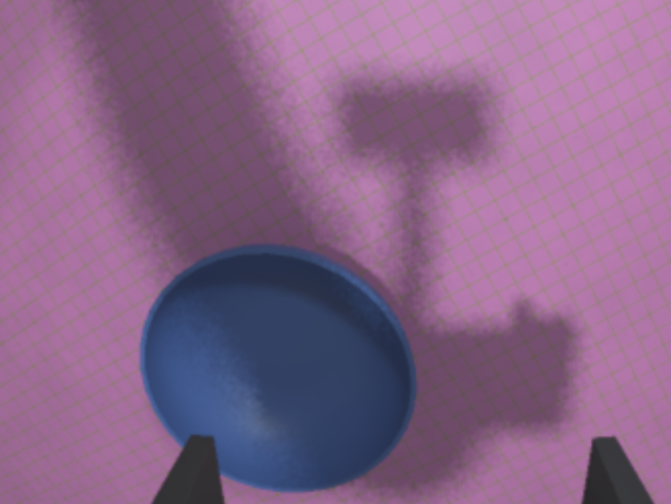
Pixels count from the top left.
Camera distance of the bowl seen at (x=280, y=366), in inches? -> 15.7 in, roughly.
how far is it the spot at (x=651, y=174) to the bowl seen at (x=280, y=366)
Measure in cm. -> About 23.7 cm apart.
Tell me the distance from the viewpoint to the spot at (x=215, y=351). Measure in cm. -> The depth is 39.7 cm.
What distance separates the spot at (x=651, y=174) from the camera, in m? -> Depth: 0.340 m.
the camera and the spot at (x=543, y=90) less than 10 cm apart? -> No
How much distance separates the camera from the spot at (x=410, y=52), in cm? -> Close to 33.4 cm.
